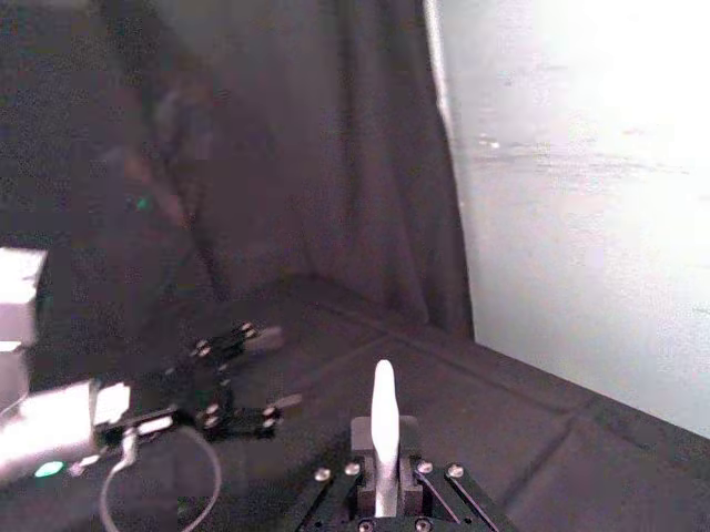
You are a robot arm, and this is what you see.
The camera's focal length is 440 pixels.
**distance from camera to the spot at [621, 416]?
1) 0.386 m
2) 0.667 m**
1)

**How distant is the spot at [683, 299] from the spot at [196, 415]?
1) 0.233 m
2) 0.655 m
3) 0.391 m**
2)

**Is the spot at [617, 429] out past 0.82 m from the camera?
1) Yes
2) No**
2)

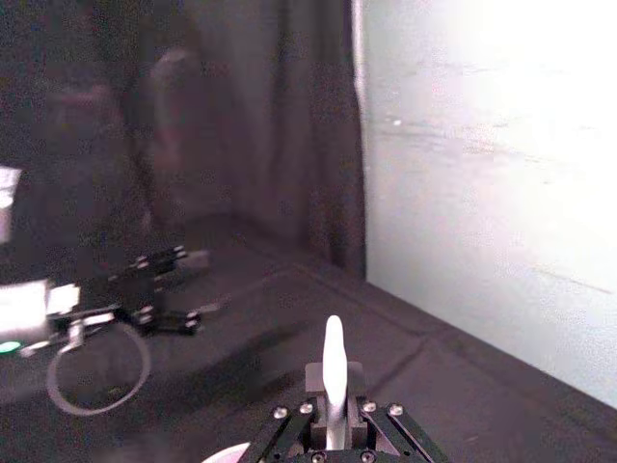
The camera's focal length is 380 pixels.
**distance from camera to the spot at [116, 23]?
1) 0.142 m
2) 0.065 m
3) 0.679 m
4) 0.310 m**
3)

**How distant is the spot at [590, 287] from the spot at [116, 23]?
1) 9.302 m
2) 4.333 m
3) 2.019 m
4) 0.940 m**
4)

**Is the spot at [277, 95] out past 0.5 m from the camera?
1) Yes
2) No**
1)

